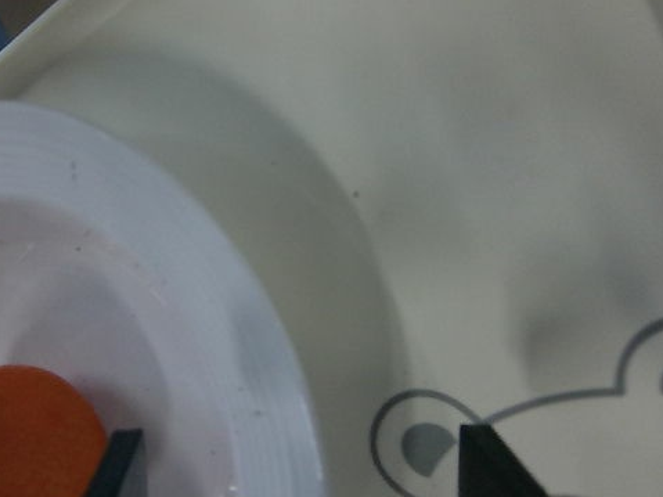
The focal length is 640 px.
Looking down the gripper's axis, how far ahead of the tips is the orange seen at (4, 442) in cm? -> Approximately 4.0 centimetres.
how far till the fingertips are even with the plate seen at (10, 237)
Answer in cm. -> Approximately 7.9 centimetres.
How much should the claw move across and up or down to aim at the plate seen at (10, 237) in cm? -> Left: 10.1 centimetres and up: 4.5 centimetres.
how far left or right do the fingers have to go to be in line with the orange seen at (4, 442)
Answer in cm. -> Left: 9.0 centimetres.
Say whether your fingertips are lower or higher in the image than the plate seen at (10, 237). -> Lower.
